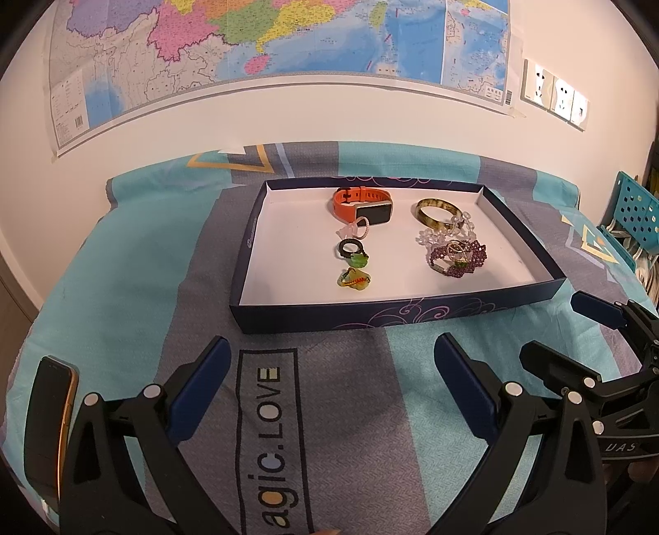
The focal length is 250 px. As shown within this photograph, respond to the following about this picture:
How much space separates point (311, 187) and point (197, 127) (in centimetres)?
22.8

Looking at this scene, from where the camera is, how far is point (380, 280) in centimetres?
20.8

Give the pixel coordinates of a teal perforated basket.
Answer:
(634,210)

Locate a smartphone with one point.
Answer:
[50,420]

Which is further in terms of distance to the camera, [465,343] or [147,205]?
[147,205]

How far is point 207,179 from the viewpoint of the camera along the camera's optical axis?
0.354 metres

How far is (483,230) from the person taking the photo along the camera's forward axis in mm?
268

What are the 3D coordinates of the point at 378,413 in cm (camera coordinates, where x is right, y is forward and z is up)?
(2.8, 13.0, -8.8)

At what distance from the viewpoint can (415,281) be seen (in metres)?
0.207

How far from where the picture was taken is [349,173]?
14.66 inches

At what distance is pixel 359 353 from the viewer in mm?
161

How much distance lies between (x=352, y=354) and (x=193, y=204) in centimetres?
29.1

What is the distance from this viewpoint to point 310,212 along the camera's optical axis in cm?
27.7

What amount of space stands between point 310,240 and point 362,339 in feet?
0.372

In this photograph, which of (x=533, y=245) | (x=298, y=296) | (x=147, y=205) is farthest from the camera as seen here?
(x=147, y=205)

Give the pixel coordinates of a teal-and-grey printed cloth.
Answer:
(165, 264)

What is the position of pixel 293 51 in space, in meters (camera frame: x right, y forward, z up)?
(-0.054, 0.257, 0.300)

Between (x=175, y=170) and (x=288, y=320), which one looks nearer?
(x=288, y=320)

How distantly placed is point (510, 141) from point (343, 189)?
36.5cm

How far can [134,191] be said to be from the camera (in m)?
0.335
